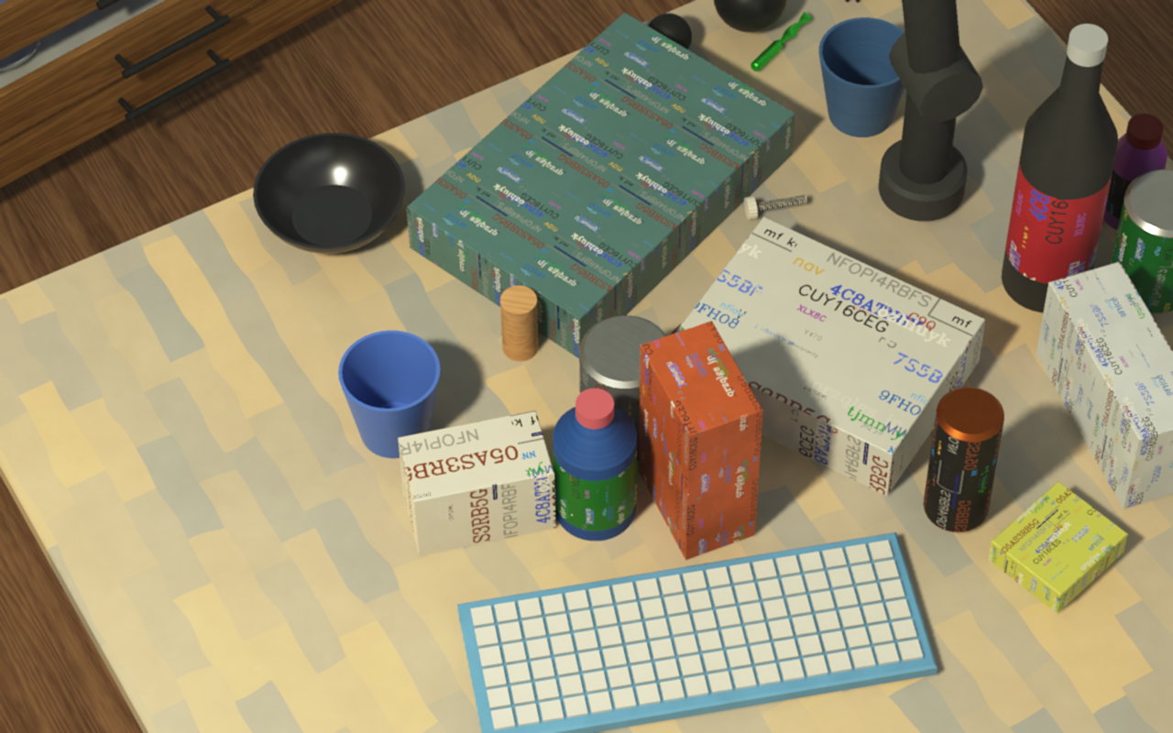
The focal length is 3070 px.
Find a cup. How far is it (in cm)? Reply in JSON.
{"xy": [860, 75], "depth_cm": 275.8}
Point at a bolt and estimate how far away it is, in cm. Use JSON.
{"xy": [770, 204], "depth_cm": 267.6}
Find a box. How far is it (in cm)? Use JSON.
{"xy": [1112, 378], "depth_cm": 245.1}
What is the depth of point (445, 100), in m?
3.942
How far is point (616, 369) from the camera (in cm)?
244.6
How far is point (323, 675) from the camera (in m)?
2.404
